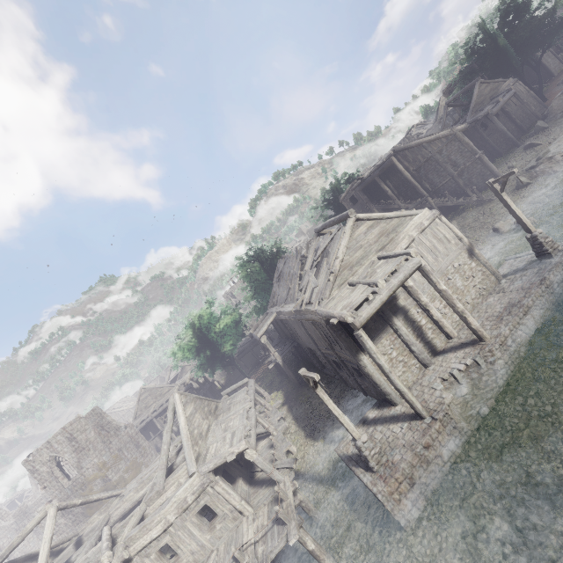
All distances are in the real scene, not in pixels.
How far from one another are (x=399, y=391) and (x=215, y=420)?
11.9 m

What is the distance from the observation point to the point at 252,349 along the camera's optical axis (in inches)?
1689

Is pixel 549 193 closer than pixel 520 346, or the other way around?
pixel 520 346

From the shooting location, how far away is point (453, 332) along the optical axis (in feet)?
48.5

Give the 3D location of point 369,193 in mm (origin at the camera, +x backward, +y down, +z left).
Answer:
(-32062, -9969, -9969)

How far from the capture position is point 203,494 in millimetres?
12906

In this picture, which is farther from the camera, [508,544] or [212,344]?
[212,344]

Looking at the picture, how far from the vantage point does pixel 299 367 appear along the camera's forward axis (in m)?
24.1

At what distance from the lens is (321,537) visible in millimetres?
12227

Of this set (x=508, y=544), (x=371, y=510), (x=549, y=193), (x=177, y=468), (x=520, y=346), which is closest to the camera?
(x=508, y=544)

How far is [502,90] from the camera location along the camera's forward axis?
1313 inches

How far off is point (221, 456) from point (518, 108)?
1834 inches

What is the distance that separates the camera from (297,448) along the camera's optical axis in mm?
17922

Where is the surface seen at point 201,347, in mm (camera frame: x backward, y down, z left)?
(-33000, 7683, 9436)

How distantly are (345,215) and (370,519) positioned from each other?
1353 cm

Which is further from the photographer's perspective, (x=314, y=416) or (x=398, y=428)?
(x=314, y=416)

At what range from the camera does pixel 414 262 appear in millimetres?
12883

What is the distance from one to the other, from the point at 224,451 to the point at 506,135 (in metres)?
39.4

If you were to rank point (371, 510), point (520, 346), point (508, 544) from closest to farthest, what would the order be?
1. point (508, 544)
2. point (371, 510)
3. point (520, 346)

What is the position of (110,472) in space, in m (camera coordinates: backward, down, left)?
(-26.08, 17.72, 15.85)

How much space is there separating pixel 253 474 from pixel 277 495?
3.12 m

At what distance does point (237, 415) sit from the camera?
17219mm

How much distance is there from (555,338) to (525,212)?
1360 centimetres
